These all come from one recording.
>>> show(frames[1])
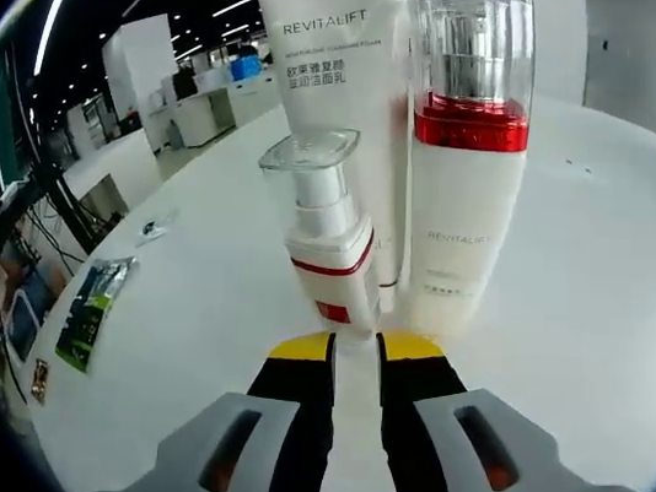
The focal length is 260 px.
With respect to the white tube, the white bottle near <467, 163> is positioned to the right in the frame.
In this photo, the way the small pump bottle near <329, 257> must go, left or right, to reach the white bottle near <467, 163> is right.
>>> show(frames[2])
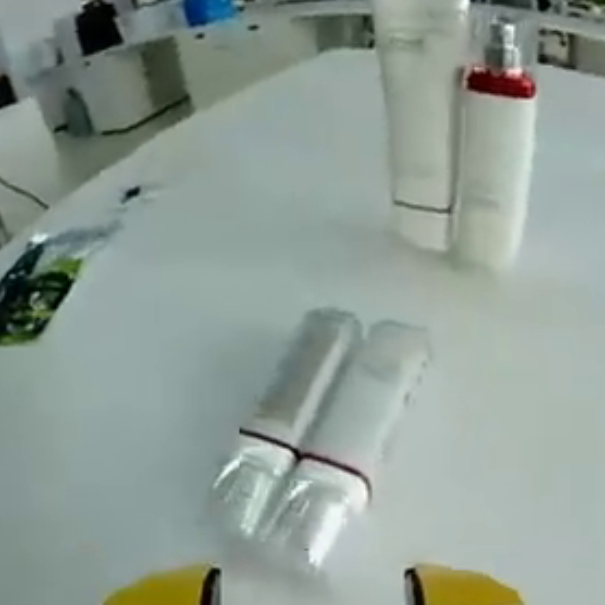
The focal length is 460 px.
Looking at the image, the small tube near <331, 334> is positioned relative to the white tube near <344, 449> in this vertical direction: up.
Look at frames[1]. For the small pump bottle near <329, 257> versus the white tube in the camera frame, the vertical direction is down.
